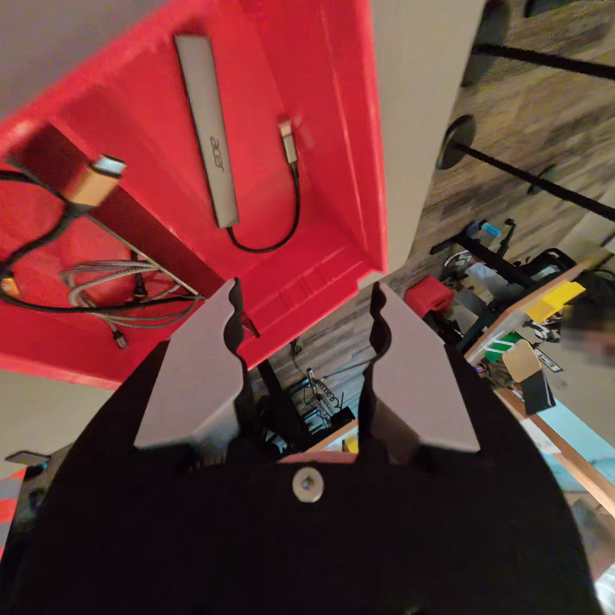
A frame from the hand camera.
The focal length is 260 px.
From the viewpoint of this shot, is the grey plug at pixel (289,143) under 500 mm away? Format: JSON
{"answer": true}
what depth is the red plastic bin at pixel (336,186) at
[millimeters] Format: JSON
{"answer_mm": 219}
What's the as-the-crow-flies distance from the grey plug at pixel (289,143) to the gold-shelled connector at pixel (95,183) in millimeters? Format: JSON
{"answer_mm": 162}
distance from camera to the gold-shelled connector at pixel (95,183) in millimeters? Format: JSON
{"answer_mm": 98}
Along the viewing direction, how far away is the surface at (438,294) in millimeters? Format: JSON
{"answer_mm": 2225}
How far into the scene is the surface at (259,450), counting from the camera in millimeters? Format: JSON
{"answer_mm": 2055}
I'm trying to figure out how much farther back the surface at (525,284) is than the surface at (433,162). Any idea in millimeters? Format: JSON
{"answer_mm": 1430}
Quick one: depth of the surface at (558,448) in millimeters? Format: JSON
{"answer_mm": 3086}
